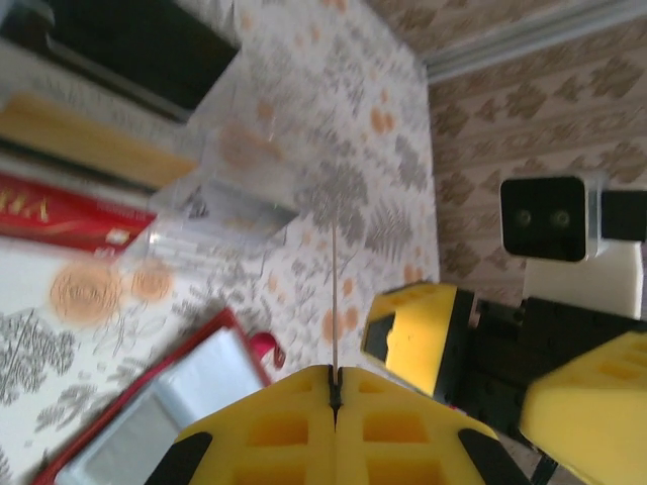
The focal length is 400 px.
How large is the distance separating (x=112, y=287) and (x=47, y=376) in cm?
6.0

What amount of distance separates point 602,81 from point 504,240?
2.087 ft

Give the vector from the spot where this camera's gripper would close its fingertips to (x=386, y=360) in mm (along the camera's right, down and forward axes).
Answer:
(25, 18, 83)

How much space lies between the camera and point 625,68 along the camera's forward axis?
2.070 feet

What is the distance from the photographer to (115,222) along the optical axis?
0.216m

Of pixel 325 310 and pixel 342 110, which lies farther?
pixel 342 110

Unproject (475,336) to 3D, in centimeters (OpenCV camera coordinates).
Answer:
(8.0, 5.1, 21.2)

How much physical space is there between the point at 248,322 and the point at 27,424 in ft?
0.536

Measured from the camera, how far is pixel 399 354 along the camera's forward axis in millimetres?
181

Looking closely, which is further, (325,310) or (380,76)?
(380,76)

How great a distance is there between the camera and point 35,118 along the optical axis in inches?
6.59

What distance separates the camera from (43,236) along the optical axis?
204 mm

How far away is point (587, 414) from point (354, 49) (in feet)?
1.741

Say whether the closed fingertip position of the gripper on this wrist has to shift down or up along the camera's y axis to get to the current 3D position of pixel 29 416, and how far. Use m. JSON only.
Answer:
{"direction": "down", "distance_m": 0.059}

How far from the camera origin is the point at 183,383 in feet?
0.867

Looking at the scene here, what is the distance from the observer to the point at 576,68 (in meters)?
0.671

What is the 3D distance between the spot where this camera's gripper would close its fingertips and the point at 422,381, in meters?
0.114

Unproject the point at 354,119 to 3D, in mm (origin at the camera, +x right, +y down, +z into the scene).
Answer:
(36, -162, 518)

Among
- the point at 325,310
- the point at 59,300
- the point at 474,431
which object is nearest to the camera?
the point at 474,431

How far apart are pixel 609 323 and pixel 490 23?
0.700 metres

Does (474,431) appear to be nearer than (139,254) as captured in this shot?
Yes

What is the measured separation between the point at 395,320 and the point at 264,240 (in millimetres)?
159

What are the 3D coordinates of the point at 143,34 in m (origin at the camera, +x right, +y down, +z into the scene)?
(-0.082, -0.093, 0.174)

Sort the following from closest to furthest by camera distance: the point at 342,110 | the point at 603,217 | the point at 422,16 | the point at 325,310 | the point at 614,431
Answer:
the point at 614,431, the point at 603,217, the point at 325,310, the point at 342,110, the point at 422,16

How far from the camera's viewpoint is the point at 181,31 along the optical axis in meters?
0.182

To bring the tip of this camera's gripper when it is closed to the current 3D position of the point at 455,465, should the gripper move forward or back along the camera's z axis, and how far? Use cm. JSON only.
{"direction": "back", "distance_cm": 3.9}

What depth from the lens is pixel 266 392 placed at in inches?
3.02
